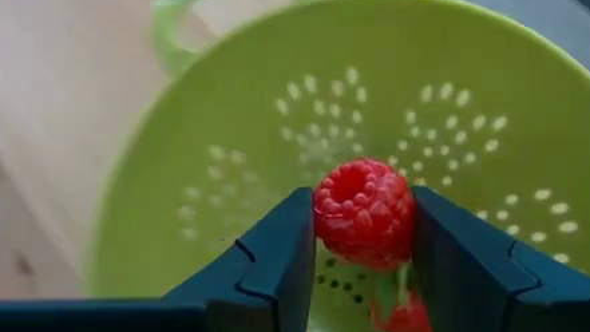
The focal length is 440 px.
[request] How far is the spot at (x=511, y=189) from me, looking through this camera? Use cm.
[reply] 15.0
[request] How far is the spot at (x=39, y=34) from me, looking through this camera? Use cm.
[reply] 21.3
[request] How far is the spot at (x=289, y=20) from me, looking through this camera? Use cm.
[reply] 13.0
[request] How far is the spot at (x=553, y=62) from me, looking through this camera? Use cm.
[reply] 12.0
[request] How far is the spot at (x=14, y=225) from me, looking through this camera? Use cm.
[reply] 33.8
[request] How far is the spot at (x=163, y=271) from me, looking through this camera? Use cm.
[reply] 13.1
